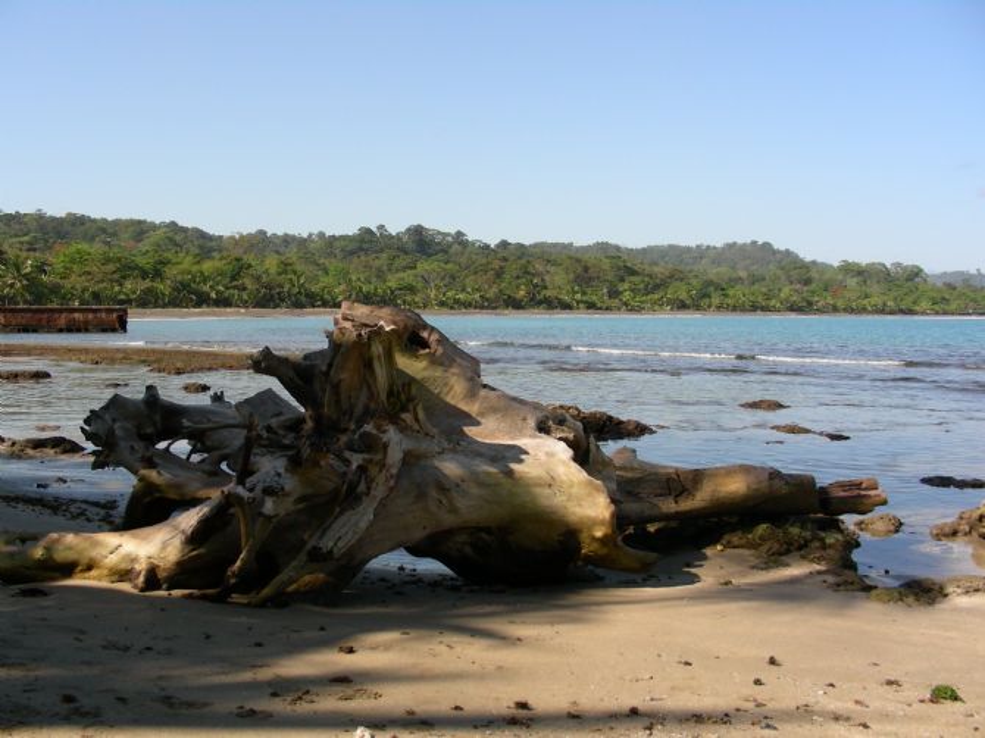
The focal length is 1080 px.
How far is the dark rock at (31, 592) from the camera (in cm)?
587.5
